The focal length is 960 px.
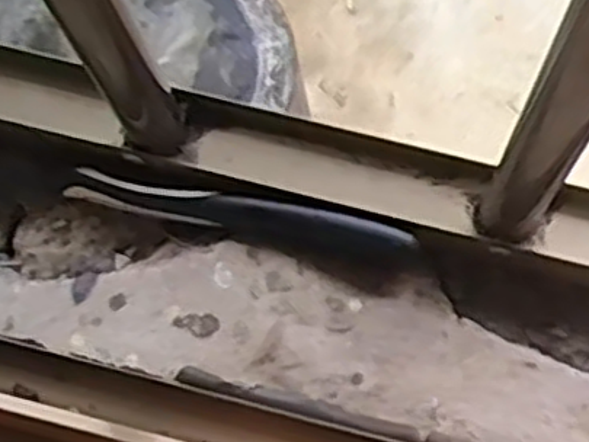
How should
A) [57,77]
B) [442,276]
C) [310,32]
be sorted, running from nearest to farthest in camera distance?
1. [442,276]
2. [57,77]
3. [310,32]

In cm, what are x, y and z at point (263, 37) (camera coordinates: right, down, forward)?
(-3.2, -19.8, 104.5)

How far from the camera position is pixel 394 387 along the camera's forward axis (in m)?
0.308

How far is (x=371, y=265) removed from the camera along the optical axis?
31.2cm

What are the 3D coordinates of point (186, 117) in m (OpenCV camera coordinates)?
(-0.036, -0.035, 0.328)

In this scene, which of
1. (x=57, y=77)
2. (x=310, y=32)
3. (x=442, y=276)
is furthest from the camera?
(x=310, y=32)

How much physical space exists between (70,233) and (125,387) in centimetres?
7.3

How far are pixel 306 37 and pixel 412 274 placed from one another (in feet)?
3.582

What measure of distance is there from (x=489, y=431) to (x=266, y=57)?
0.795m

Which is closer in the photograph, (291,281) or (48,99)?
(291,281)

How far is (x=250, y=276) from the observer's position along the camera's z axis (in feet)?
1.048

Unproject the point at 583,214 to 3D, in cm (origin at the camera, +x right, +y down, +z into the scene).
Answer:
(9.6, -0.2, 31.1)

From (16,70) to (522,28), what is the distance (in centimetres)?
118.3

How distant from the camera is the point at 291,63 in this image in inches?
41.80

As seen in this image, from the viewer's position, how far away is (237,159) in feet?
1.085

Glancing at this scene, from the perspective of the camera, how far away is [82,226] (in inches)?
13.34

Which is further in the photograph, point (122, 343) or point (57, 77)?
point (57, 77)

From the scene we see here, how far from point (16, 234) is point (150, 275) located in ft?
0.186

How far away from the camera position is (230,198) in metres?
0.319

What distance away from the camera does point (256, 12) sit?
105.3cm

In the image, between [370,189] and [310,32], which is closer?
[370,189]

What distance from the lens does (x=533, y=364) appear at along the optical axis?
306 millimetres

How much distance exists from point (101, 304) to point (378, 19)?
1.189 metres
